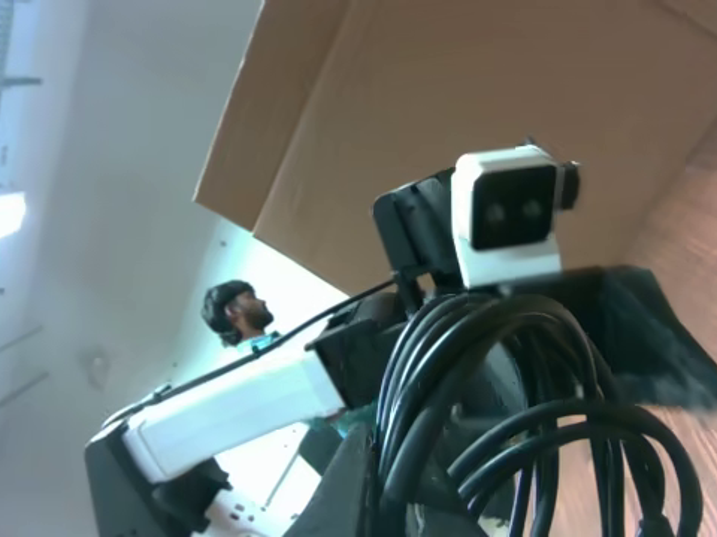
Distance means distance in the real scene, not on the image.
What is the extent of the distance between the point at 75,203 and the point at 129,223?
321 millimetres

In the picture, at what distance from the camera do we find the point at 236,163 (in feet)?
3.169

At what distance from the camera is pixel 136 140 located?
2503 millimetres

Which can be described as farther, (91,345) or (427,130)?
(91,345)

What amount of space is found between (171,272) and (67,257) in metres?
0.633

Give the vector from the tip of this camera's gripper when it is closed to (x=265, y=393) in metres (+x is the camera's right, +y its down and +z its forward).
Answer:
(-0.071, 0.053, 0.249)

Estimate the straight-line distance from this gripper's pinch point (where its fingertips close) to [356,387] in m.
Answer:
0.229

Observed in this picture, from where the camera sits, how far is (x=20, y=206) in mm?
2488

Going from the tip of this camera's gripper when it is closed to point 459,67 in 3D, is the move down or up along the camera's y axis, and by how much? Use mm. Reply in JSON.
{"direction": "up", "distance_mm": 357}

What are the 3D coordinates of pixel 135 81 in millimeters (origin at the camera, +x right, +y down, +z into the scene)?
(-1078, -910, 2411)

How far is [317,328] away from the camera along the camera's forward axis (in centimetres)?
33.7

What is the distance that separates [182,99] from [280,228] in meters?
1.728

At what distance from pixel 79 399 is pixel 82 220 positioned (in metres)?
1.165

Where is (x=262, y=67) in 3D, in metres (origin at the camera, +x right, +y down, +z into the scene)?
(-0.172, -0.362, 0.882)

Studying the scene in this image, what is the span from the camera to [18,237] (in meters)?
2.830

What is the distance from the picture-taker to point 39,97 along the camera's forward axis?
2546 mm

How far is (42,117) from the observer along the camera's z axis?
2579mm

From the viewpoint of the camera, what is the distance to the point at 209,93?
233.7 cm

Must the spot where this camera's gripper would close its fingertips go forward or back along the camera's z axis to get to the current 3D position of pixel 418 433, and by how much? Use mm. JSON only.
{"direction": "back", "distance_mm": 17}

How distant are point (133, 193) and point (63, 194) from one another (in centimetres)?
42.3

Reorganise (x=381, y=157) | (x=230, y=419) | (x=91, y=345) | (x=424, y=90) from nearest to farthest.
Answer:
(x=230, y=419) < (x=424, y=90) < (x=381, y=157) < (x=91, y=345)

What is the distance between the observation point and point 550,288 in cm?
22.2

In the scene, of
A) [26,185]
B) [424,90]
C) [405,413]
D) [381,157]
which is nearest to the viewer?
[405,413]

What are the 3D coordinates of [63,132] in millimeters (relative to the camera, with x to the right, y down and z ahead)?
(-1511, -703, 2578)

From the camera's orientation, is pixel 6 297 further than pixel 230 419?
Yes

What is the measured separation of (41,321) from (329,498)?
3.491 m

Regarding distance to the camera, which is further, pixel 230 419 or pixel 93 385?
pixel 93 385
